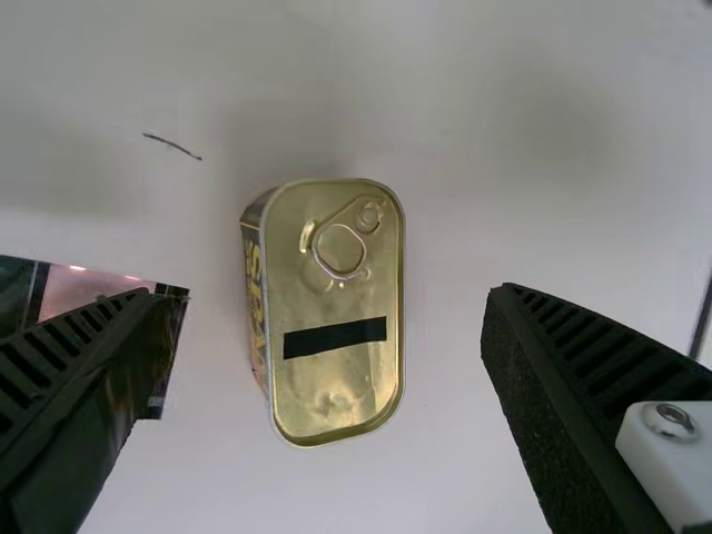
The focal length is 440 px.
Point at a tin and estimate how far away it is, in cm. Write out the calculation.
Location: (323, 238)
Endpoints: (319, 181), (336, 439)
Size in the image = sqrt((336 - 319)**2 + (439 - 181)**2) = 259 px
Actual size ~ 9.3 cm
Distance = focal length * actual size / size in the image = 440 * 9.3 / 259 = 15.8 cm
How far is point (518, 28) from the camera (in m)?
0.219
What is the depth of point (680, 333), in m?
0.324
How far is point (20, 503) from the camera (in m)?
0.061
